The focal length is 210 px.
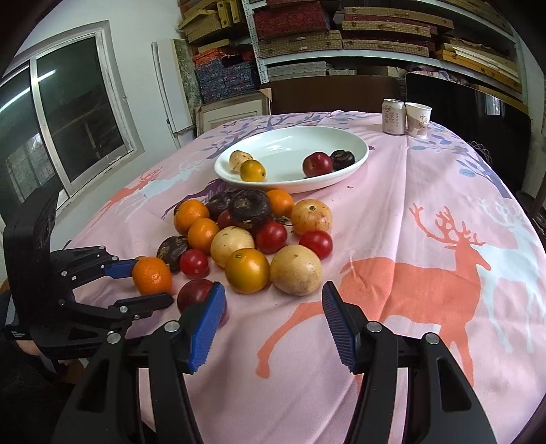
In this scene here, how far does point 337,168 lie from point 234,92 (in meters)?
1.503

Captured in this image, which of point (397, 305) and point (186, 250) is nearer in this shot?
point (397, 305)

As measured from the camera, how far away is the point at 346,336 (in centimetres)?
7.5

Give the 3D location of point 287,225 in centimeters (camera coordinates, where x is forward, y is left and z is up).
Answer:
(22.8, -1.4, 0.7)

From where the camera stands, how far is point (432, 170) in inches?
10.31

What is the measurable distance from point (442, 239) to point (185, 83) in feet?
6.139

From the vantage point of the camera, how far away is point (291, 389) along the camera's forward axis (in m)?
0.104

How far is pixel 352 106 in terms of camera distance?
1044mm

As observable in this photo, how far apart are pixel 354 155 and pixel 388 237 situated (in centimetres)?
17.7

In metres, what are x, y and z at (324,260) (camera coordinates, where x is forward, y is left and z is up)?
(0.185, -0.045, -0.025)

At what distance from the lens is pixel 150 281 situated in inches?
6.39

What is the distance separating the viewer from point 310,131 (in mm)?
406

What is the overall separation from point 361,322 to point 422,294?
0.100 m

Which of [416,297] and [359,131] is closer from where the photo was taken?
[416,297]

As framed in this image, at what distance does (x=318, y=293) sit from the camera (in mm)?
159

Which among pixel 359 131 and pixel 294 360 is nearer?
pixel 294 360

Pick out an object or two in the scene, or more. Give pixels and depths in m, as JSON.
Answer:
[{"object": "pale yellow fruit", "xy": [296, 270], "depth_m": 0.148}, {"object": "orange", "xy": [152, 276], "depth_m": 0.164}, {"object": "bench", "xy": [427, 205], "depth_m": 0.210}, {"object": "yellow-orange fruit", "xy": [247, 271], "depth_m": 0.158}, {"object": "white bowl", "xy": [358, 145], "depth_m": 0.315}]

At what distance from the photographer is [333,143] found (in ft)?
1.209
